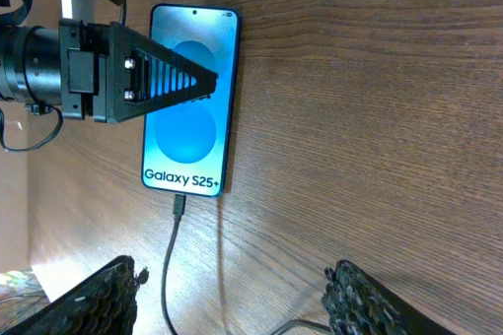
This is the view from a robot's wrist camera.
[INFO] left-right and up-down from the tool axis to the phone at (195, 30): Left by 4 cm; up by 6 cm
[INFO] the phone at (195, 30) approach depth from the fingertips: 22 cm
